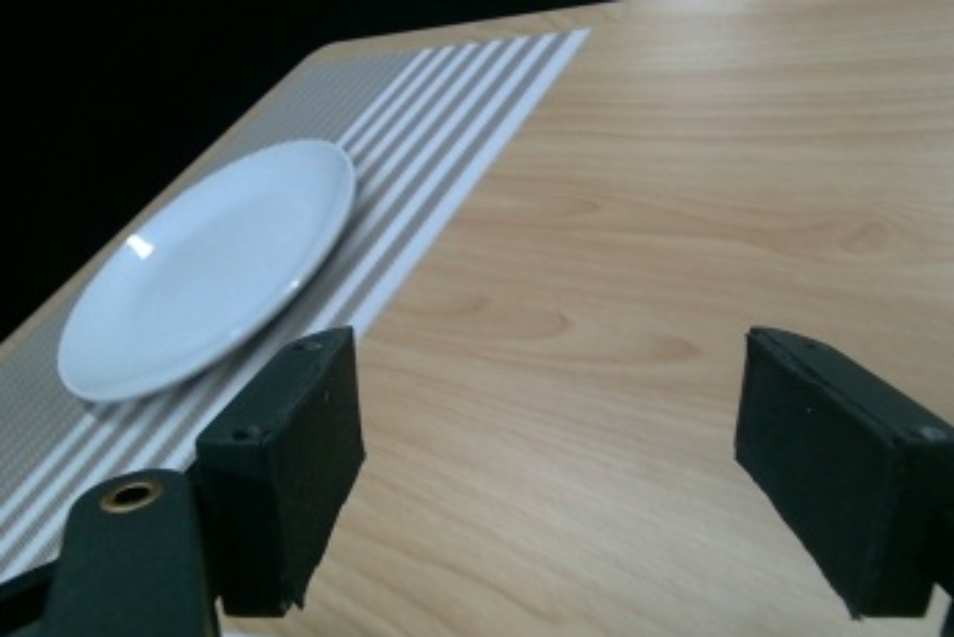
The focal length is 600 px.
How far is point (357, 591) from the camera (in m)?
0.193
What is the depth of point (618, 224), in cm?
25.2
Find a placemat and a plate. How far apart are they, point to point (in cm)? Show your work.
Placemat: pixel (423, 111), depth ≈ 39.4 cm
Plate: pixel (216, 263), depth ≈ 37.5 cm
Difference in the image plane ≈ 16.3 cm
Depth difference = 39.4 - 37.5 = 1.9 cm
Total distance = √(difference in the image plane² + depth difference²) = √(16.3² + 1.9²) = 16.4 cm
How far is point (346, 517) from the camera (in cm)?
21.4
